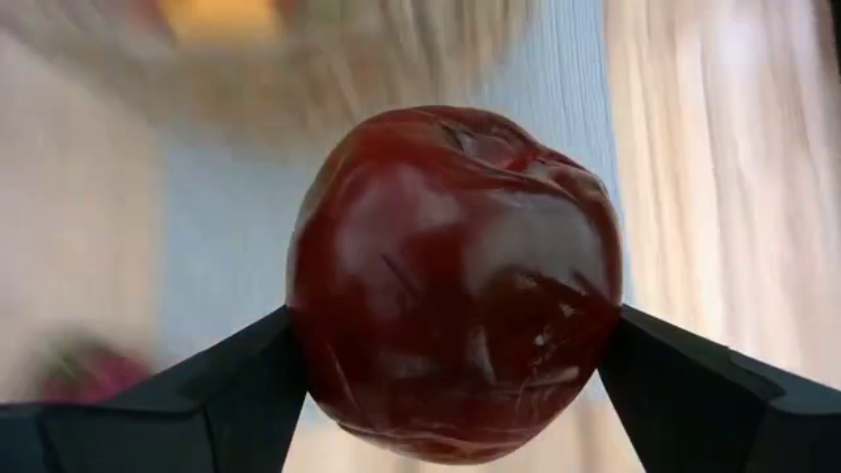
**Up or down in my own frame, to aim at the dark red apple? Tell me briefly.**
Up from the camera's view.

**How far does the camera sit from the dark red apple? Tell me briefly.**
7.6 cm.

